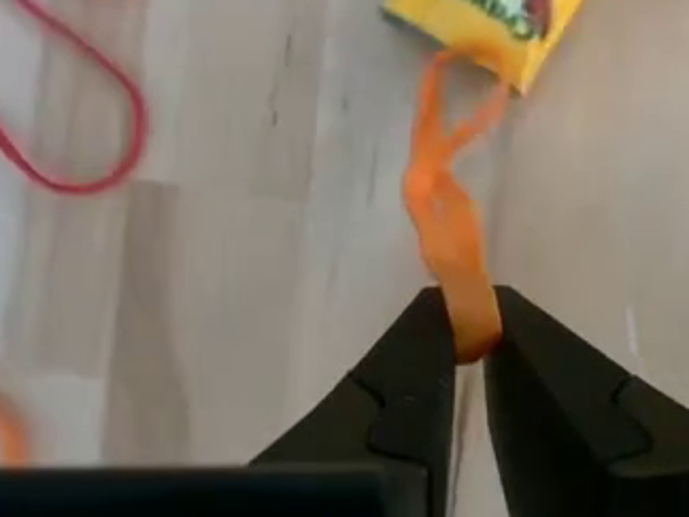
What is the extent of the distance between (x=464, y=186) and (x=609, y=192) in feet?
0.103

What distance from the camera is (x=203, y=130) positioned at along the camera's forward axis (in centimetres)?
16.5

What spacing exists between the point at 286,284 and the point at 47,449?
0.229 feet

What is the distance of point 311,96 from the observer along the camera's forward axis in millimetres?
159

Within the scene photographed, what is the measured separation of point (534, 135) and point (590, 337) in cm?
4.6

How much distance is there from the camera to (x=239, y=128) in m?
0.163

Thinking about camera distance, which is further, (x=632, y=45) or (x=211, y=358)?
(x=211, y=358)

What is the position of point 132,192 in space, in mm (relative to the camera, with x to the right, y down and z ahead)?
(-49, -16, 169)

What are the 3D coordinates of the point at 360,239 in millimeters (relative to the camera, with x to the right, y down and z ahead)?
(4, -5, 158)

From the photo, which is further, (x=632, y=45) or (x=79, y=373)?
(x=79, y=373)

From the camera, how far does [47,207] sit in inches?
6.83

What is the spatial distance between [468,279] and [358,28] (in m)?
0.079

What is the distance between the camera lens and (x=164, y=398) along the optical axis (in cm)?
16.8

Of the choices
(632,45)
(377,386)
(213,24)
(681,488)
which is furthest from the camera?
(213,24)

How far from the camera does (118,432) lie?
171 millimetres

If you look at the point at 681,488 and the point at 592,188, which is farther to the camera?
the point at 592,188

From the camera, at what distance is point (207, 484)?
0.037 m

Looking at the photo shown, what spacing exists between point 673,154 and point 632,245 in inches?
0.86

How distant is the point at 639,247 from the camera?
14.5 cm

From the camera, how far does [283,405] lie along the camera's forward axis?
16.2 centimetres

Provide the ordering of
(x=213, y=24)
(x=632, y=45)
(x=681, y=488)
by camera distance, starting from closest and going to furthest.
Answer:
(x=681, y=488)
(x=632, y=45)
(x=213, y=24)

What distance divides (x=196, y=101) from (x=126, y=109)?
0.018m

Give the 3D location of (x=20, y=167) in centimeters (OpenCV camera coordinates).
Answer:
(-7.8, -2.2, 17.4)
